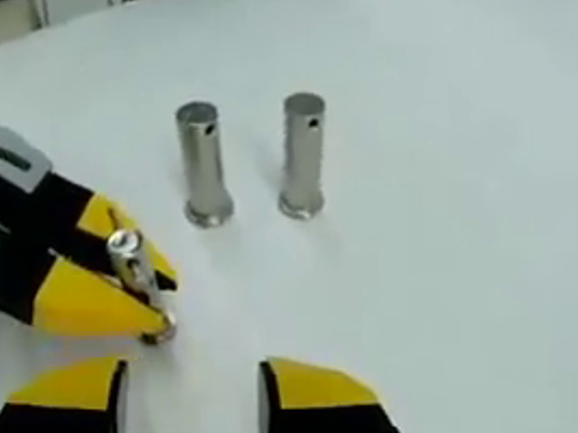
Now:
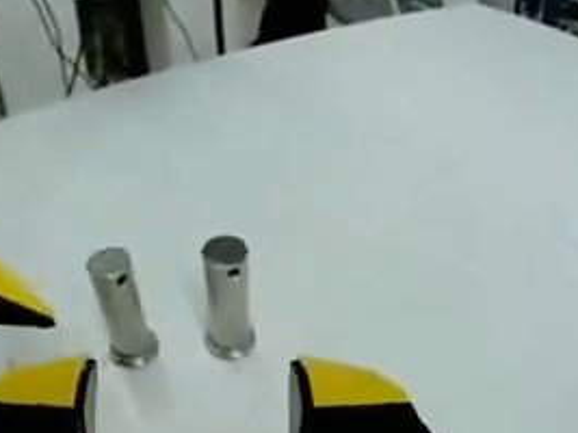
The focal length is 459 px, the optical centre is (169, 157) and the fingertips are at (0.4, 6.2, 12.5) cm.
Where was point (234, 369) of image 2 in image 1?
[304, 229]
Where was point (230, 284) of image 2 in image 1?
[308, 137]
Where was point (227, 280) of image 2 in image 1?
[305, 133]
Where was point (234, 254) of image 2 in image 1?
[313, 107]
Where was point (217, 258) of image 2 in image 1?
[298, 110]
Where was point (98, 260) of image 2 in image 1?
[187, 111]
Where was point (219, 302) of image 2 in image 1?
[295, 159]
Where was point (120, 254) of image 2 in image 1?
[207, 107]
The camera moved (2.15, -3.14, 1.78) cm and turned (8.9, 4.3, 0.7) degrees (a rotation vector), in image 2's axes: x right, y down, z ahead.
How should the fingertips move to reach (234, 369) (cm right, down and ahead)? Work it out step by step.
Match in image 1: (304, 229)
Lens distortion: too large to triangulate
Depth ≈ 20.5 cm
Right of the camera ≈ 3.2 cm
Down from the camera ≈ 10.3 cm
Offset = (right, down, depth) − fingertips = (3.2, 10.3, 20.5) − (0.4, 6.2, 12.5) = (2.8, 4.1, 8.0) cm
Between the fingers? no
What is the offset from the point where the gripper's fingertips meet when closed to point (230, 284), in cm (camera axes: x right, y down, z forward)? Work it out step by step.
Match in image 1: (308, 137)
Lens distortion: too large to triangulate
Depth ≈ 18.6 cm
Right of the camera ≈ 2.5 cm
Down from the camera ≈ 5.3 cm
Offset = (right, down, depth) − fingertips = (2.5, 5.3, 18.6) − (0.4, 6.2, 12.5) = (2.1, -0.9, 6.1) cm
Between the fingers? no
